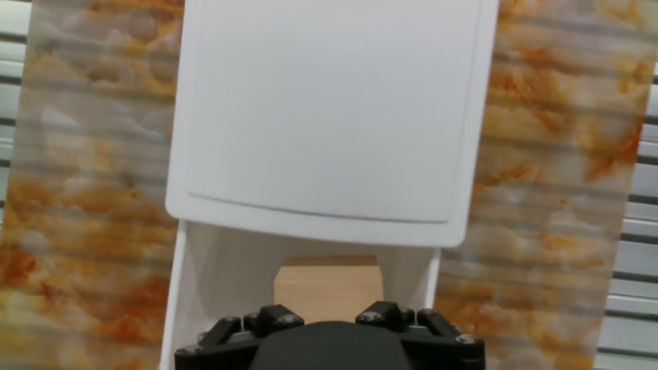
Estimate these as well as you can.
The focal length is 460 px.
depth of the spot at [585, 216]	46.9 centimeters
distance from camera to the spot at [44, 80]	44.2 centimeters
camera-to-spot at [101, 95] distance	44.5 centimeters
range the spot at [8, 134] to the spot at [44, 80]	6.2 centimeters
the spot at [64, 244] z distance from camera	45.2 centimeters
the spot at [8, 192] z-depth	44.7 centimeters
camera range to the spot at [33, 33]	43.9 centimeters
